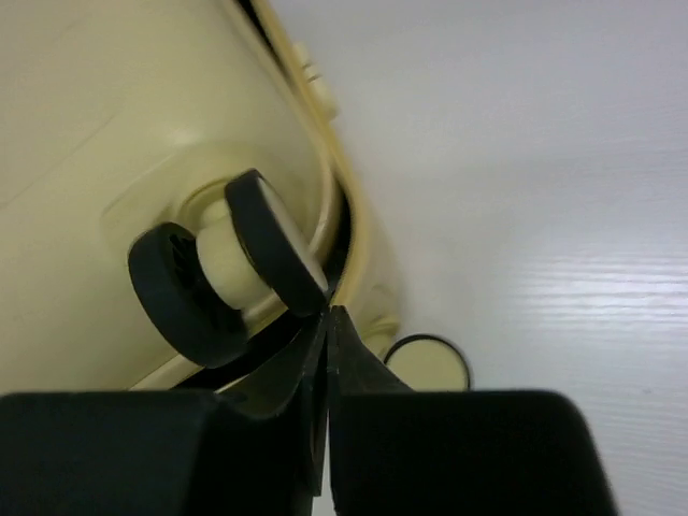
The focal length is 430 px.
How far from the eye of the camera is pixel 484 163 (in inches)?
12.88

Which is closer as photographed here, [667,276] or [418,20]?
[667,276]

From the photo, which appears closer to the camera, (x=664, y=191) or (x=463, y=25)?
(x=664, y=191)

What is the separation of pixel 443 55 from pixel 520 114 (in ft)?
0.327

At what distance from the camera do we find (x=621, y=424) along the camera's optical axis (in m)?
0.237

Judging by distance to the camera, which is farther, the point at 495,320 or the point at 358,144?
the point at 358,144

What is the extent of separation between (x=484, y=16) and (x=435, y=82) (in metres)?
0.074

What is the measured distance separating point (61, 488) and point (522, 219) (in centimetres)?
31.0

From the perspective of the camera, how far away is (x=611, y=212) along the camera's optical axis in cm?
27.6

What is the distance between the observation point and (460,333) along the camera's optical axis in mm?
293

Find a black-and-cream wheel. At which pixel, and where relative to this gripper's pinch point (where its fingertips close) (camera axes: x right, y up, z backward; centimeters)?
[232, 270], offset (-3.1, 1.6, 1.2)

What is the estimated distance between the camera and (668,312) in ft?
0.804

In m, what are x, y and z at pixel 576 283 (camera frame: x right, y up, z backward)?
(0.148, -0.014, -0.271)

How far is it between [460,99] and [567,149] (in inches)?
3.91

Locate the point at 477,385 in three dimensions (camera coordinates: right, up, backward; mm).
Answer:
(86, -81, -277)

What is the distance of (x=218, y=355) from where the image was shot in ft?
0.446

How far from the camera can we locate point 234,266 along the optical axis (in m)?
0.137

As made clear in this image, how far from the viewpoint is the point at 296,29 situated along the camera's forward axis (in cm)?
48.3
